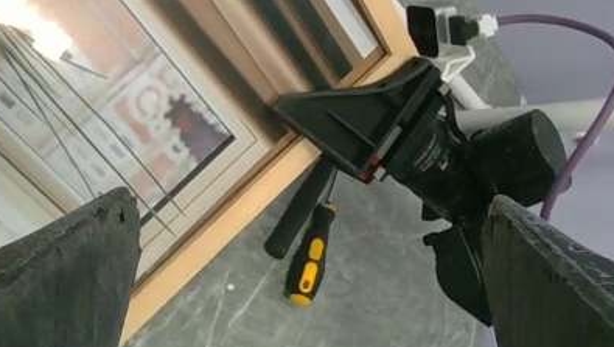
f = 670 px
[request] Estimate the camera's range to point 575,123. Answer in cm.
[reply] 89.7 cm
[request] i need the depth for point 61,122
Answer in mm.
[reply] 451 mm
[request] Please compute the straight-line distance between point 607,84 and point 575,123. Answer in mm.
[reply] 246 mm
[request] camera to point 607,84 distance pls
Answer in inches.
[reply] 42.8 in
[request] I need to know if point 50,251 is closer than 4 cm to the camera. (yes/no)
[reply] No
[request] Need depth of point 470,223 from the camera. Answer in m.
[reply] 0.533 m
